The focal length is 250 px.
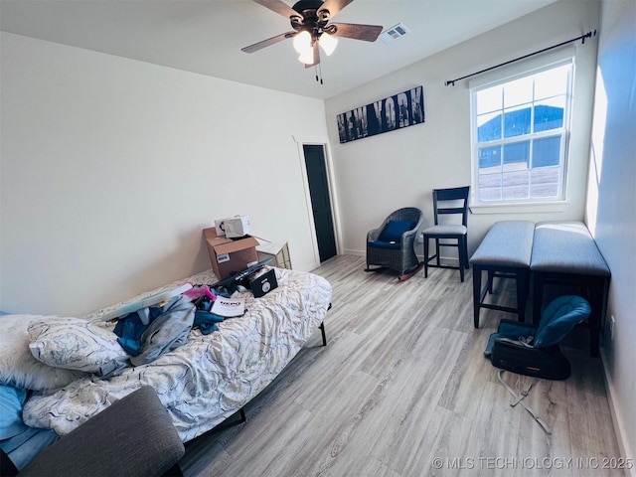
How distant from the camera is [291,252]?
3840 millimetres

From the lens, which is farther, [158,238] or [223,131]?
[223,131]

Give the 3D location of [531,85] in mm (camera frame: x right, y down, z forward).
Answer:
(2333, -1669, 2750)

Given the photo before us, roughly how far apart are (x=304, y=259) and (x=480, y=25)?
3.50 metres

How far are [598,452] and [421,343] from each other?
1027mm

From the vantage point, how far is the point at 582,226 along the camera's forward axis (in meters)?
2.43

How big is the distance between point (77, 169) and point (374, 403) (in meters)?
2.90

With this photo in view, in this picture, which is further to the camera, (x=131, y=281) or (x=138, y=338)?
(x=131, y=281)

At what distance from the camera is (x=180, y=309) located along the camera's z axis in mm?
1617

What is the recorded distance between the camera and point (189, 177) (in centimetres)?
272

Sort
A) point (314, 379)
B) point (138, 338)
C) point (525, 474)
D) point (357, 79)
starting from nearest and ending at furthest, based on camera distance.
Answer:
1. point (525, 474)
2. point (138, 338)
3. point (314, 379)
4. point (357, 79)

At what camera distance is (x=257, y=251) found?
3.03m

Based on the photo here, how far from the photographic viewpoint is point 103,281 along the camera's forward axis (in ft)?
7.31

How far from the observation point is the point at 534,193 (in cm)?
293

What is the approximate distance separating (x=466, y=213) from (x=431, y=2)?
7.22 ft

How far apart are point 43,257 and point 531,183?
4785mm

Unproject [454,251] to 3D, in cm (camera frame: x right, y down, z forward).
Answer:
(192, 19, 353)

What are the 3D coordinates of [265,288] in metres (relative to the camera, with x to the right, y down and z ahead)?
(-0.41, 0.39, 1.97)

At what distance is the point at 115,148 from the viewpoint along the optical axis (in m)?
2.25

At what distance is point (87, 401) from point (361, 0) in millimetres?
3066

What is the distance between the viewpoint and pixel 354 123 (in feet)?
13.2

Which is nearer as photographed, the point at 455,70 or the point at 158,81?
the point at 158,81

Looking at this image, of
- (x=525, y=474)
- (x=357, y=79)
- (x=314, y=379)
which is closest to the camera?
(x=525, y=474)
